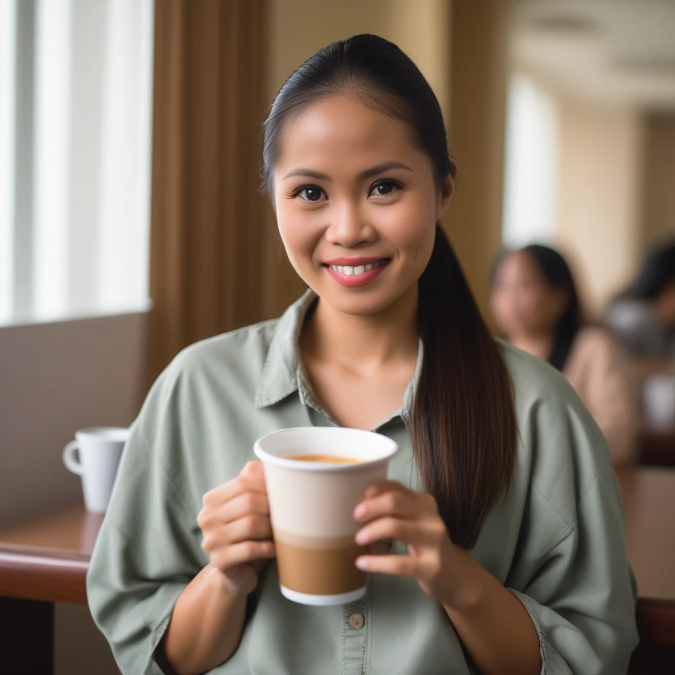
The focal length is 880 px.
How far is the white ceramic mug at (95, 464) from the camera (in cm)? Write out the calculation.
Edges: (116, 427), (90, 512)
True size ≈ 17.0 cm
Size in the image = sqrt((116 - 90)^2 + (512 - 427)^2) = 89 px
Depth = focal length * true size / size in the image = 880 * 17.0 / 89 = 168.1 cm
